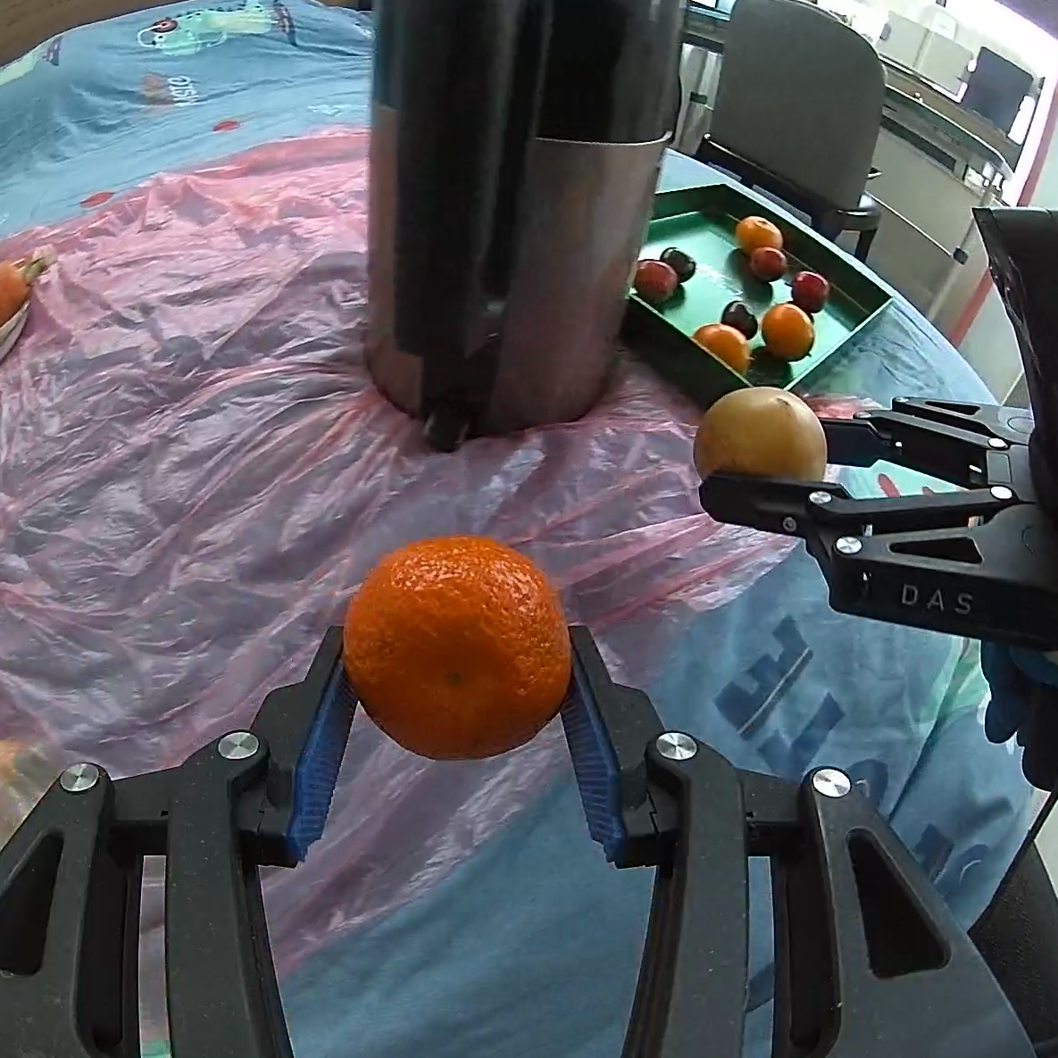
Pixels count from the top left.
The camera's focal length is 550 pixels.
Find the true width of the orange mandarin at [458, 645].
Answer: The orange mandarin at [458, 645]: about 4.3 cm.
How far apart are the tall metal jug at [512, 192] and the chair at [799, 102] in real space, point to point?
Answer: They're about 119.4 cm apart.
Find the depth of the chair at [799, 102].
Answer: The depth is 76.3 cm.
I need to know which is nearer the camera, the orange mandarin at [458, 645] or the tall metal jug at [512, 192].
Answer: The orange mandarin is the nearer one.
